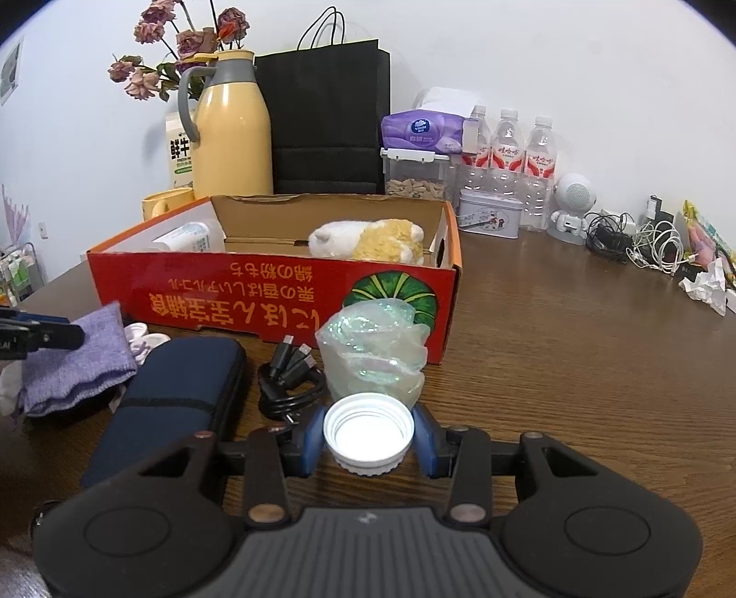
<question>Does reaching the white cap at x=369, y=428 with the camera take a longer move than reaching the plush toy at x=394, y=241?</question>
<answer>No</answer>
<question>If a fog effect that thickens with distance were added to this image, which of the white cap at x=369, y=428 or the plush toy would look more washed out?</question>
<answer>The plush toy</answer>
